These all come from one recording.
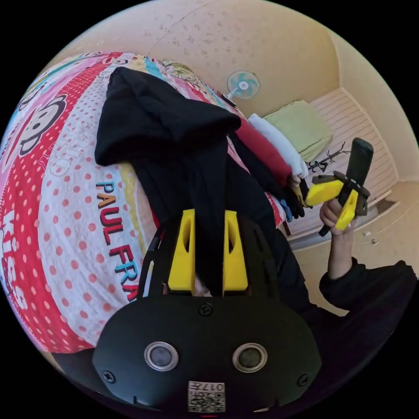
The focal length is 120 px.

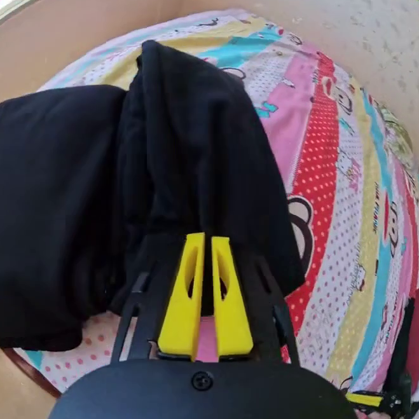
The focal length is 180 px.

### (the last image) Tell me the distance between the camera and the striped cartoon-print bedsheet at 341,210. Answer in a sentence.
The depth at the striped cartoon-print bedsheet at 341,210 is 0.320 metres.

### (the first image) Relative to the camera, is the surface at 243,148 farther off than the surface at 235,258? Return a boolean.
true

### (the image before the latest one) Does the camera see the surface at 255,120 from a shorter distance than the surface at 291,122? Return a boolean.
true

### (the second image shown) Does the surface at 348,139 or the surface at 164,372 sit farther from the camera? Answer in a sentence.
Depth comparison of the surface at 348,139 and the surface at 164,372: the farther is the surface at 348,139.

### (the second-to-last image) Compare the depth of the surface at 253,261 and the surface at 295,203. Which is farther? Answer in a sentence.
For the surface at 253,261 versus the surface at 295,203, the deeper object is the surface at 295,203.

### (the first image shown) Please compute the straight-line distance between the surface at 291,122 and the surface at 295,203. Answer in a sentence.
The distance of the surface at 291,122 from the surface at 295,203 is about 1.889 metres.

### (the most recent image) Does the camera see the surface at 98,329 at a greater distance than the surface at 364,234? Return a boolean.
false

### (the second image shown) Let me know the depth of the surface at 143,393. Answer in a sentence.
The distance from the camera to the surface at 143,393 is 0.033 metres.

